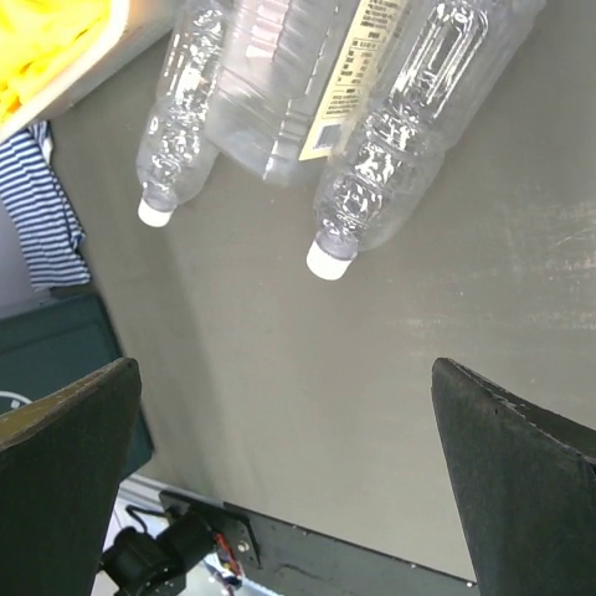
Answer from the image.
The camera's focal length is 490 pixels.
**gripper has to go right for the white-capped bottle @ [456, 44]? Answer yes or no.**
Yes.

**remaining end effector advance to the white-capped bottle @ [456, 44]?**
About 17.2 cm.

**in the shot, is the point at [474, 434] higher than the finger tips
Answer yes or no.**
No.

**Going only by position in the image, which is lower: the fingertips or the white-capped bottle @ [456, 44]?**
The fingertips.

